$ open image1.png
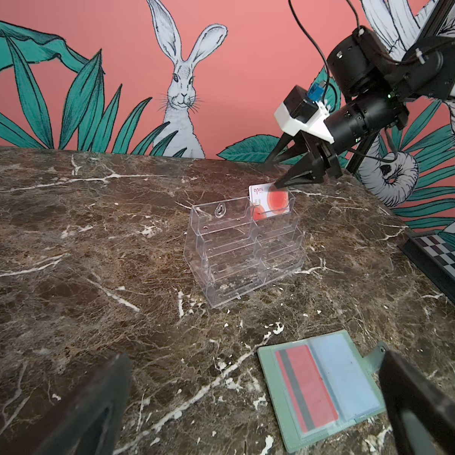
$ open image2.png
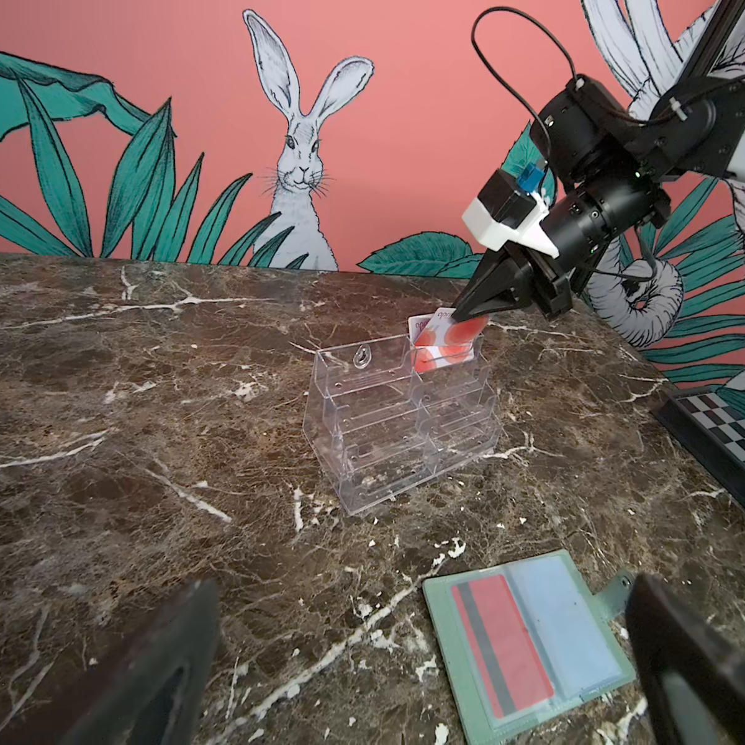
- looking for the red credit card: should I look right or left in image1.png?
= right
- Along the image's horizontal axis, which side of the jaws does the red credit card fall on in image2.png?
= right
